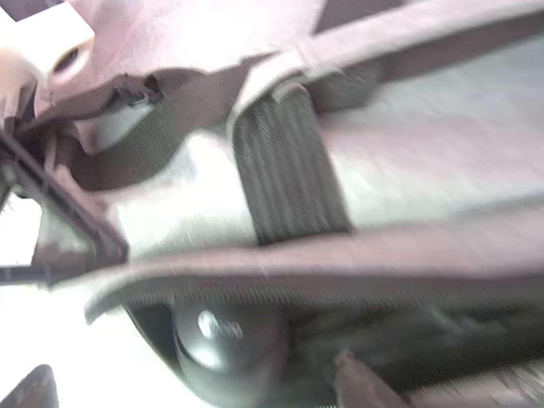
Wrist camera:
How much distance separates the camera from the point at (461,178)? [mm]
144
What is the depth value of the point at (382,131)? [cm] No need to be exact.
16
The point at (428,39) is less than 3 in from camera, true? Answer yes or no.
no
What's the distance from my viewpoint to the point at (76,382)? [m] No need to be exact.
0.23
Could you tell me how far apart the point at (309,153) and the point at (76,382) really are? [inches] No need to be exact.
9
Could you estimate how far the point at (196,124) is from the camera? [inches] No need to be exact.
6
